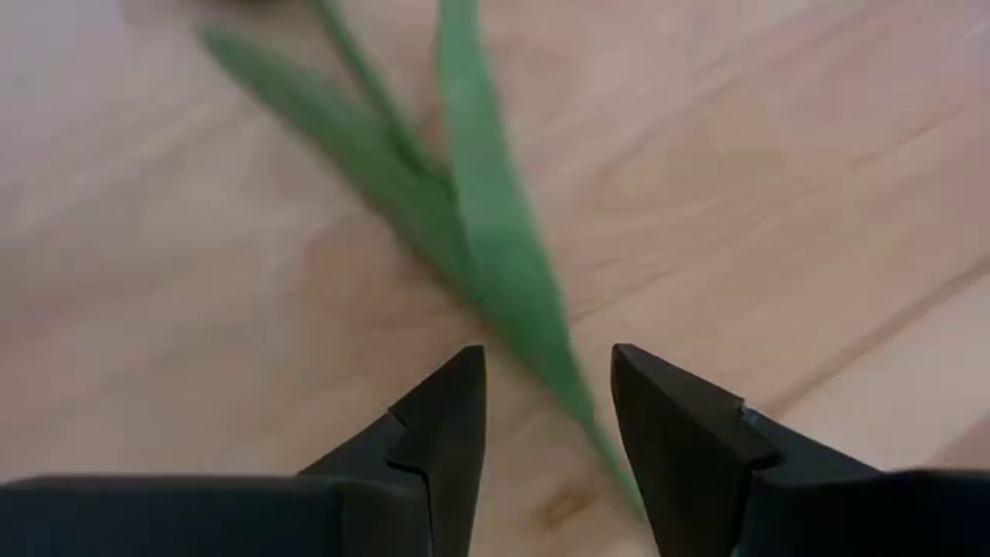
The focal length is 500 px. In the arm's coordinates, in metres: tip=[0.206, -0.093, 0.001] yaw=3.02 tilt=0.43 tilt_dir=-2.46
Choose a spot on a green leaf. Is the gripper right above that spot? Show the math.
Green leaf: pixel (523, 311)
Spot straight below the gripper: (526, 360)
Offset right in the image ≈ -0.001 m
Offset up in the image ≈ 0.012 m
Image right, in the arm's axes = (cos(yaw), sin(yaw)) = (cos(3.02), sin(3.02)) = (-0.993, 0.121)
Image up, in the arm's axes = (-sin(yaw), cos(yaw)) = (-0.121, -0.993)
Move = offset right * image right + offset up * image up = -0.001 * (-0.993, 0.121) + 0.012 * (-0.121, -0.993) = (0.000, -0.012) m
Goal = tip + move = (0.206, -0.093) + (0.000, -0.012) = (0.206, -0.105) m
Distance to move = sqrt(0.000^2 + (-0.012)^2) = 0.012 m
Lined up (within 0.02 m)? 0.012 < 0.02, so yes
